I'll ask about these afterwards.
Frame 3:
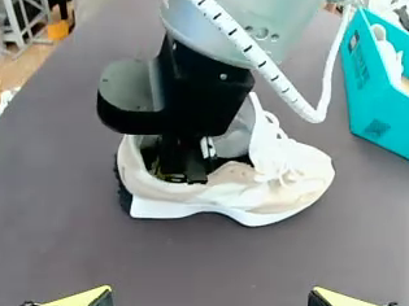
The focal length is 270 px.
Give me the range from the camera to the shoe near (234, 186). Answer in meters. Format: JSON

{"estimate_m": 0.294}

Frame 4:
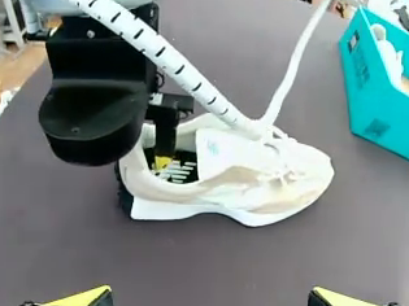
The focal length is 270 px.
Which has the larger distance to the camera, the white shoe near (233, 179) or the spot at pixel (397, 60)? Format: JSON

{"estimate": "spot at pixel (397, 60)"}

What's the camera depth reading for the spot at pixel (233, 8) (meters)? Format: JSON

{"estimate_m": 0.684}

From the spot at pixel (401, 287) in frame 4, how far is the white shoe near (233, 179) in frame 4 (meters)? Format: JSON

{"estimate_m": 0.343}

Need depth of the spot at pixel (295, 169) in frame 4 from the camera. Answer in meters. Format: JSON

{"estimate_m": 0.317}

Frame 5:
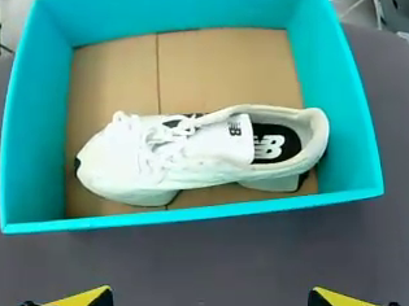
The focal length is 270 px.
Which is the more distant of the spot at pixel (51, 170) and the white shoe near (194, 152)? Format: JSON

{"estimate": "spot at pixel (51, 170)"}

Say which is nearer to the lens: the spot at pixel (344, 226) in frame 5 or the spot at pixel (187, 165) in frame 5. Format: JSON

{"estimate": "spot at pixel (187, 165) in frame 5"}

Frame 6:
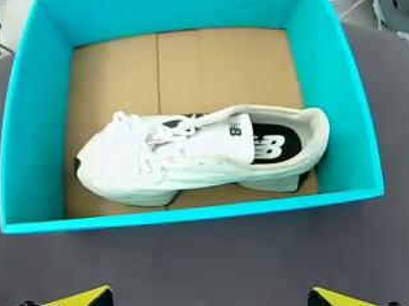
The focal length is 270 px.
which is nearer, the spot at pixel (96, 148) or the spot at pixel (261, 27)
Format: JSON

{"estimate": "spot at pixel (96, 148)"}

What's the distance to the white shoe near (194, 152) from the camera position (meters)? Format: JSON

{"estimate_m": 0.266}

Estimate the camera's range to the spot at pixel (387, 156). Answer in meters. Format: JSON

{"estimate_m": 0.374}

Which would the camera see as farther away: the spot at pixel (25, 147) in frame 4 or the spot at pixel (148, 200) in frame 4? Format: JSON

{"estimate": "spot at pixel (25, 147) in frame 4"}

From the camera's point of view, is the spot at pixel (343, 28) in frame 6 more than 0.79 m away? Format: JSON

{"estimate": false}

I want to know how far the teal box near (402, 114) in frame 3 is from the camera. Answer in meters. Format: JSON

{"estimate_m": 0.395}

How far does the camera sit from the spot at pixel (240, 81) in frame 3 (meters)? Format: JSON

{"estimate_m": 0.196}

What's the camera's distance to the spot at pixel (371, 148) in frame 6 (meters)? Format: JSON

{"estimate_m": 0.230}

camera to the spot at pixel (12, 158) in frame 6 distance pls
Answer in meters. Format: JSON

{"estimate_m": 0.233}

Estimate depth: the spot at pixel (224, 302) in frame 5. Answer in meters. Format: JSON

{"estimate_m": 0.318}

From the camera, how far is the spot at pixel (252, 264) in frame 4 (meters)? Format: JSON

{"estimate_m": 0.323}

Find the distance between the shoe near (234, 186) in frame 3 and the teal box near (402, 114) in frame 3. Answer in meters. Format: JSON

{"estimate_m": 0.357}

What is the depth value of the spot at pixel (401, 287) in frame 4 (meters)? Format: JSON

{"estimate_m": 0.318}

